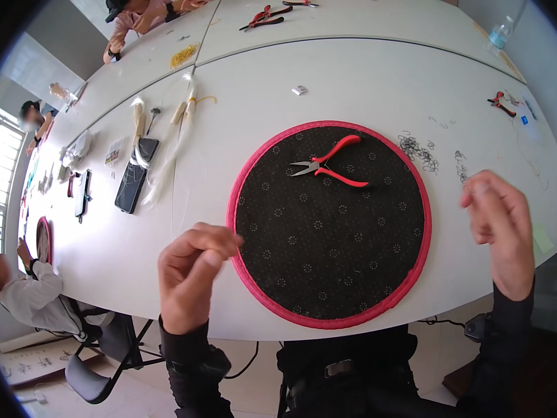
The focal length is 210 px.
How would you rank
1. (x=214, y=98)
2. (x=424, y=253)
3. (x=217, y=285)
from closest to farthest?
(x=424, y=253) → (x=217, y=285) → (x=214, y=98)

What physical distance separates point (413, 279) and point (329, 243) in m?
0.133

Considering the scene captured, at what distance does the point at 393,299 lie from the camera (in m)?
0.238

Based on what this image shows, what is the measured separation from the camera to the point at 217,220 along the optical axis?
0.328 metres

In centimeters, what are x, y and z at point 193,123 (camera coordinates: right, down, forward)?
(-17.0, -17.2, 38.0)

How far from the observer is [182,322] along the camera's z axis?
170 mm

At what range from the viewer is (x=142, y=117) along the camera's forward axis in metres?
0.421

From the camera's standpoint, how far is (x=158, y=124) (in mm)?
406

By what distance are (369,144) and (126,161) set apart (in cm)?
51.9

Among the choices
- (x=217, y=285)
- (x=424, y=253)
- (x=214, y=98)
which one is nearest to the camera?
(x=424, y=253)

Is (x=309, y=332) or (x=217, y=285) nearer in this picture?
(x=309, y=332)

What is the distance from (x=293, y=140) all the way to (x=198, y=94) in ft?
0.865

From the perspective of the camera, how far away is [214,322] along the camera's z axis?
0.944 feet

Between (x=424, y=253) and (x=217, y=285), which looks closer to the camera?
(x=424, y=253)

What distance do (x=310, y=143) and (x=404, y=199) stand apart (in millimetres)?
161

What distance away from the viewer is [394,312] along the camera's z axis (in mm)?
237

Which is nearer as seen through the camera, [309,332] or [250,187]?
[309,332]

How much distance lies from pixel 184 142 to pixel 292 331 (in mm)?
374

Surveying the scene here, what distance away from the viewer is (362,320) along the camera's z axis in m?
0.241

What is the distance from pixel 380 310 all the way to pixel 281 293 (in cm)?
13.8

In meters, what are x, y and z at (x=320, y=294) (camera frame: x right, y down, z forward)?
(0.054, 0.111, 0.260)

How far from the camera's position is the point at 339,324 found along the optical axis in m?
0.246

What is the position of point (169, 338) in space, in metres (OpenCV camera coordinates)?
(-0.128, 0.145, 0.188)
